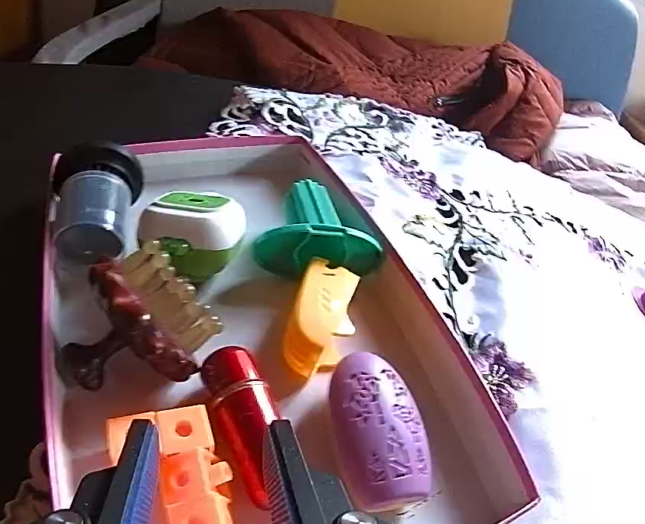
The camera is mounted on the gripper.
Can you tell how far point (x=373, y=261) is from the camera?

~279 millimeters

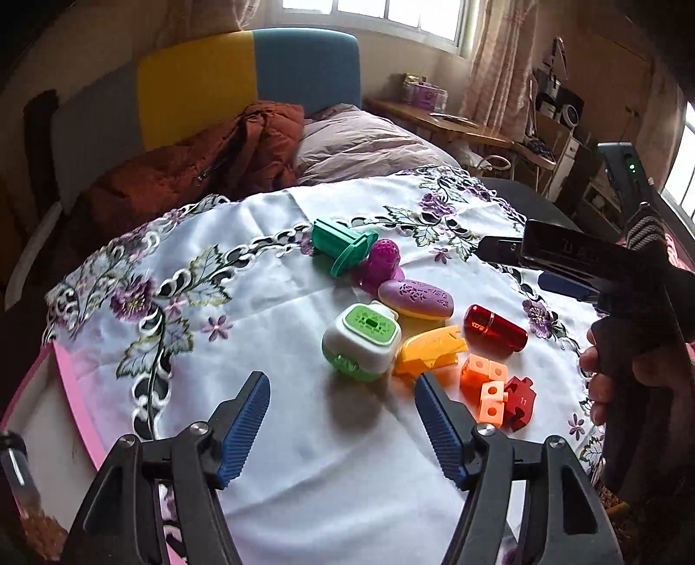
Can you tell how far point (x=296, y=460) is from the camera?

~161 millimeters

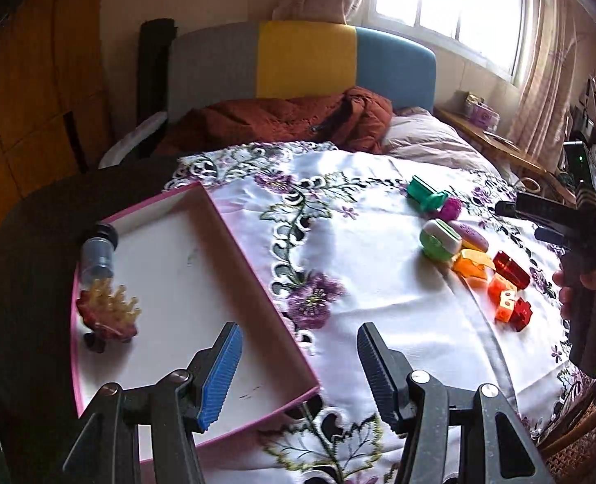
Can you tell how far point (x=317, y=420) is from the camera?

~155 millimeters

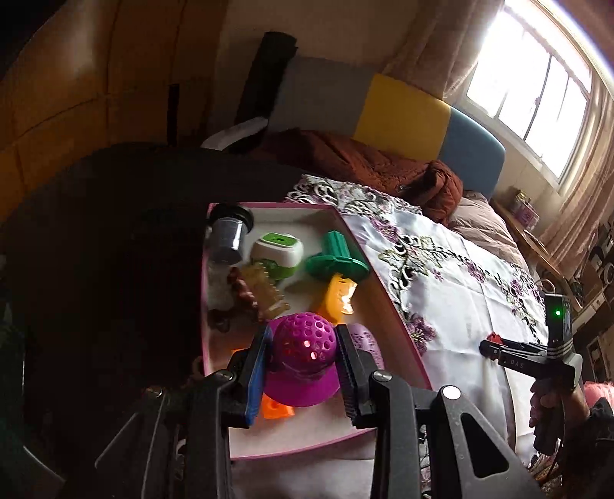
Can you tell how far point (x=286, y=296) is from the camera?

~255 millimeters

